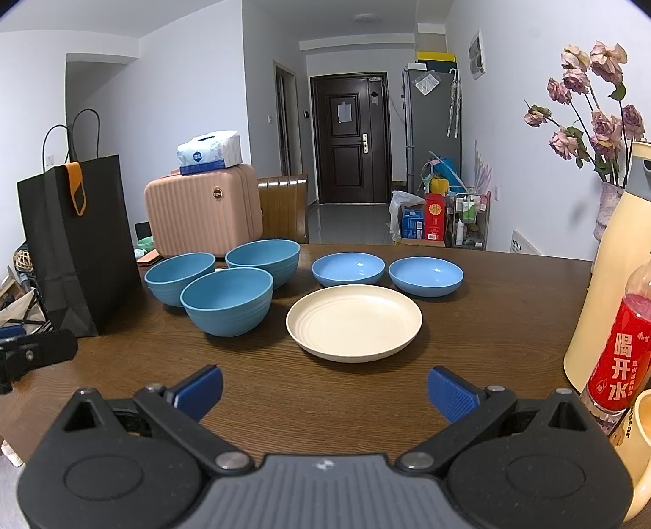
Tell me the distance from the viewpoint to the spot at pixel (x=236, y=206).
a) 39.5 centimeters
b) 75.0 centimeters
b)
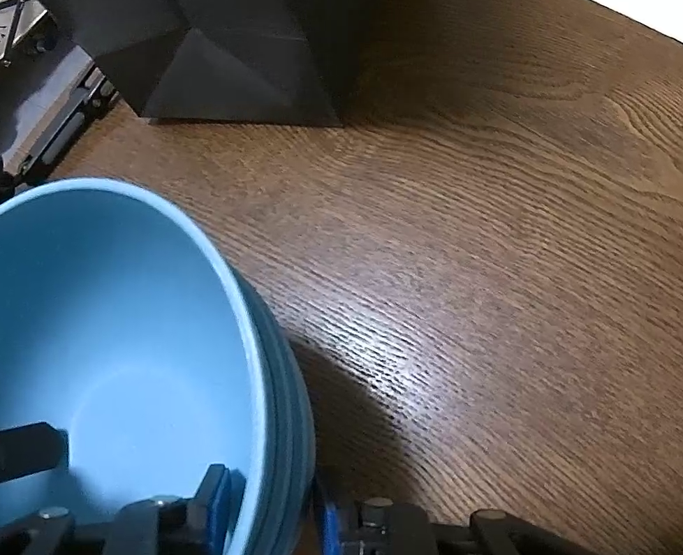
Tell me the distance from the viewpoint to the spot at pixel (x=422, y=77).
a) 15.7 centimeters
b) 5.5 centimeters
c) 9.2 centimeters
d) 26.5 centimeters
d)
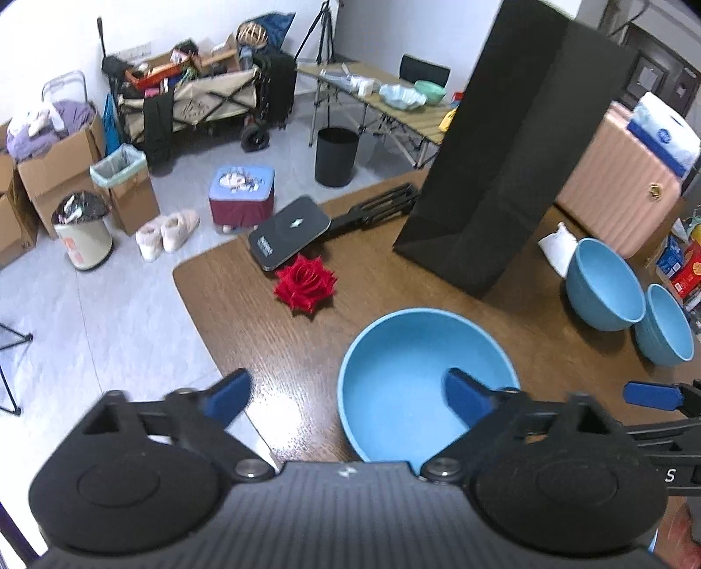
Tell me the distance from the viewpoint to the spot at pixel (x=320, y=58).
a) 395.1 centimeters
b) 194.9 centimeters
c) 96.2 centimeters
b)
